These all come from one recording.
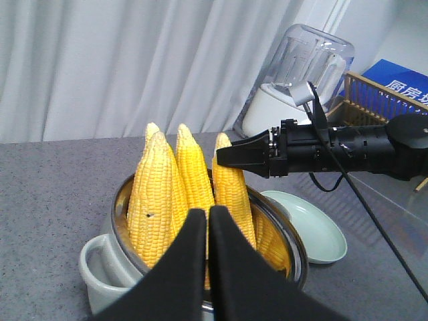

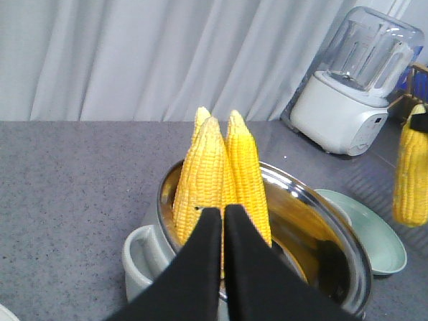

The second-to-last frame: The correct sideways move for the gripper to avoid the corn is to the right.
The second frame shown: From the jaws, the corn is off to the right as seen in the photo.
